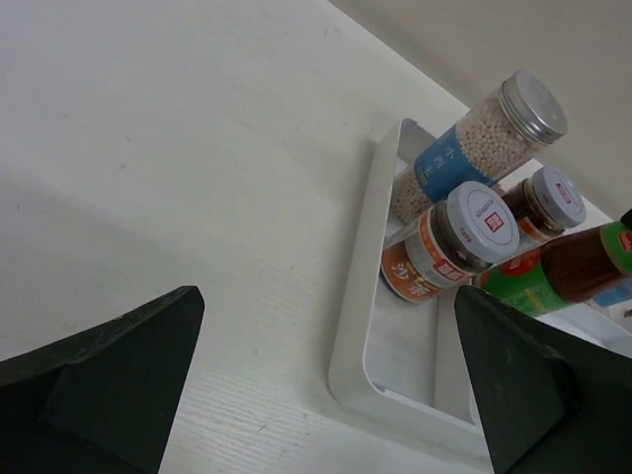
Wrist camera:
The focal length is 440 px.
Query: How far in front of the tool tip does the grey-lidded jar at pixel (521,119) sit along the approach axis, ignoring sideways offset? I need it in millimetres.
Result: 178 millimetres
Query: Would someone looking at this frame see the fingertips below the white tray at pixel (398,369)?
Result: nope
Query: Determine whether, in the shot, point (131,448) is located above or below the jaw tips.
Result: below
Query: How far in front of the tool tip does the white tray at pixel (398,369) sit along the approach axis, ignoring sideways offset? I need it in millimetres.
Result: 54 millimetres
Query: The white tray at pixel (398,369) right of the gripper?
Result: yep
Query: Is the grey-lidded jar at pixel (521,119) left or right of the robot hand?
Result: right
